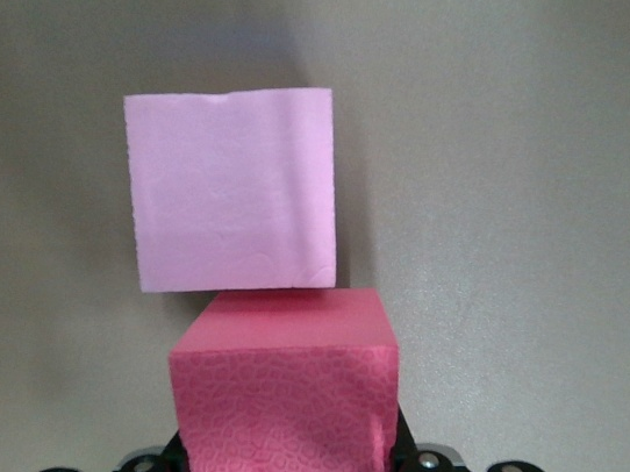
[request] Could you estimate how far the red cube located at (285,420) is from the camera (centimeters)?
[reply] 11.5 cm
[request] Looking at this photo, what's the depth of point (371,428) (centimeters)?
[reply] 11.5 cm
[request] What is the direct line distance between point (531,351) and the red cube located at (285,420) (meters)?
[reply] 0.139 m
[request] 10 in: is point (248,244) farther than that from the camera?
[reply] no
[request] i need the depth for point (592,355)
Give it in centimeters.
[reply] 20.2 cm
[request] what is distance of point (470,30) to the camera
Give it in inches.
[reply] 7.3 in
